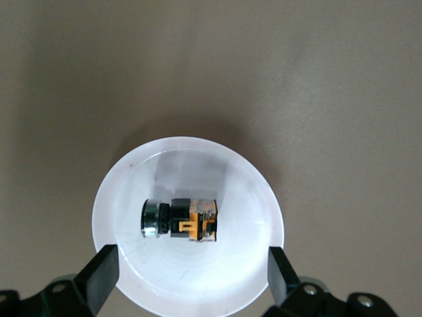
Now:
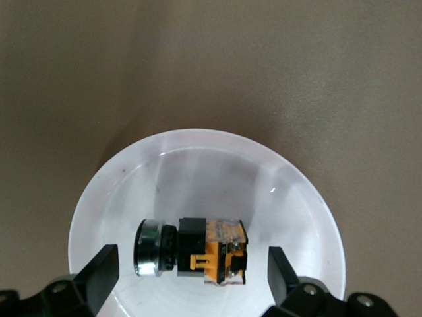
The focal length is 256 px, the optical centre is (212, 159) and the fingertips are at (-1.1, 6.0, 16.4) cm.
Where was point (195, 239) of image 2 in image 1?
[182, 211]
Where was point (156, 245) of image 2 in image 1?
[156, 216]
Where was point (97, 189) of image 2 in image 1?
[111, 179]
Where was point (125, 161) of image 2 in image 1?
[132, 159]
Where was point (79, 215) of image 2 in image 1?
[100, 197]
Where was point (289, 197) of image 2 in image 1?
[248, 183]
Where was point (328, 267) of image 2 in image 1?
[275, 232]
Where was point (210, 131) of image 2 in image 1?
[192, 138]
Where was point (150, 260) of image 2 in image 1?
[152, 226]
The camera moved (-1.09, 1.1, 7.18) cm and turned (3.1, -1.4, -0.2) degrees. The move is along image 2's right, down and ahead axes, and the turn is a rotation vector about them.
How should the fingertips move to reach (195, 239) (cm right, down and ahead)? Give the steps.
In image 1: (182, 211)
Lens distortion: small, but the point shifts too little to triangulate reliably
Depth ≈ 15.3 cm
Right of the camera = (x - centre x) × depth / focal length = (195 - 212) × 15.3 / 256 = -1.0 cm
Down from the camera = (y - centre y) × depth / focal length = (239 - 159) × 15.3 / 256 = 4.8 cm
Offset = (right, down, depth) - fingertips = (-1.0, 4.8, 15.3) - (-1.1, 6.0, 16.4) = (0.1, -1.2, -1.1) cm
Is that point where the fingertips would close? maybe
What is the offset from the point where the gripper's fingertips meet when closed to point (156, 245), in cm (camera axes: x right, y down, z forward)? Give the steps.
In image 1: (156, 216)
Lens distortion: small
Without the rotation = (156, 216) rotated by (-3.1, 1.4, 0.2) degrees = (162, 230)
Parallax in y = 230 - 245 = -15 px
Pixels from centre = 230 - 159 = 71 px
Depth = (focal length × move down - pixels from centre × move ahead) / parallax = (256 × 1.1 - 71 × 7.18) / (-15) = (281.6 - 509.78) / (-15) = -228.18 / (-15) = 15.2 cm
Right of the camera = (x - centre x) × depth / focal length = (156 - 212) × 15.2 / 256 = -3.3 cm
Down from the camera = (y - centre y) × depth / focal length = (245 - 159) × 15.2 / 256 = 5.1 cm
Offset = (right, down, depth) - fingertips = (-3.3, 5.1, 15.2) - (-1.1, 6.0, 16.4) = (-2.2, -0.9, -1.2) cm
Is that point where the fingertips would close? maybe
